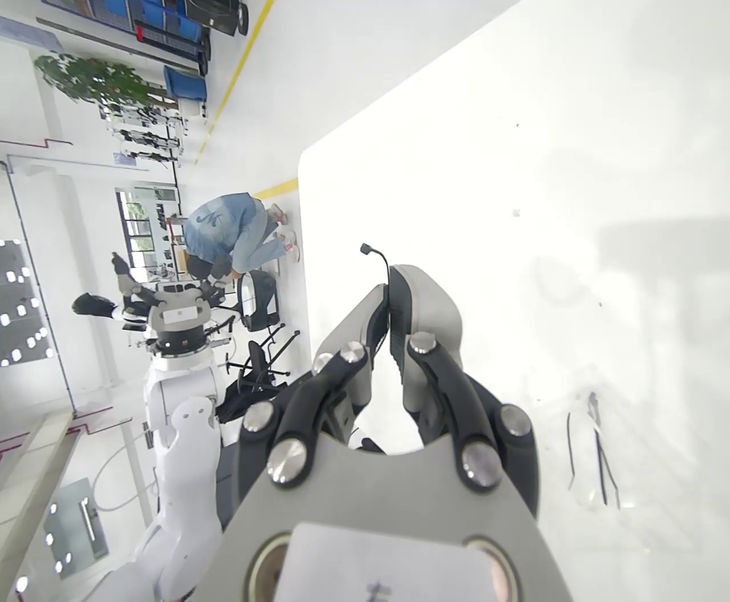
Could you estimate how far the pouch at [587, 502] is from the camera? Answer: 0.226m
Please estimate how far the point at [471, 263] lies from the pouch at [587, 502]. Answer: 0.240m
Figure out whether the point at [132, 152] or the point at [217, 139] is nearer the camera. Answer: the point at [217, 139]
From the camera's point of view, how much farther is the point at [471, 263] than the table at [513, 142]? Answer: 0.049m
Quick one: the point at [477, 23] or the point at [359, 196], which is farther out from the camera? Answer: the point at [477, 23]
What is the distance between the camera and the point at [466, 241]? Answer: 0.289m
